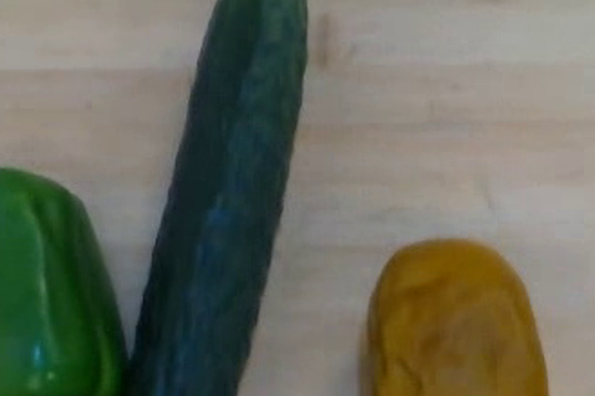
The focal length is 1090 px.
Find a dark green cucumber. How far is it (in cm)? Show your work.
Pixel: (228, 183)
Edge pixels: (152, 262), (263, 288)
Apparent size = √((263 − 152)² + (288 − 262)²) = 114 px
Real size ≈ 3.8 cm
Depth = focal length × real size / apparent size = 1090 × 3.8 / 114 = 36.3 cm
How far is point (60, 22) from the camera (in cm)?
43.4
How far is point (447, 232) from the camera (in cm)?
38.5
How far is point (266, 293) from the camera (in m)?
0.386
